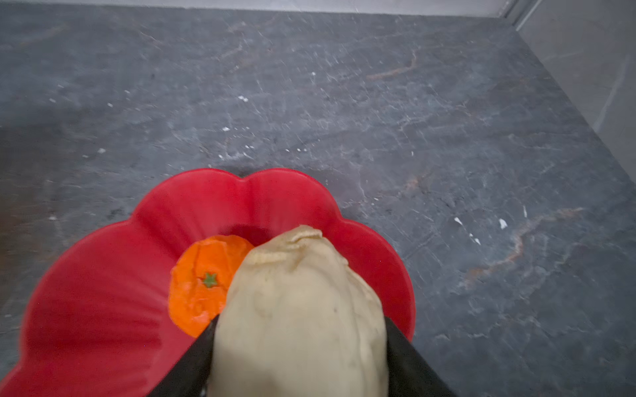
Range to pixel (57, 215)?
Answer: ~8.6 in
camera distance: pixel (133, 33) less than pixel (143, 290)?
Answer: no
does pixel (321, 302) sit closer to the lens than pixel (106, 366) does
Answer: yes
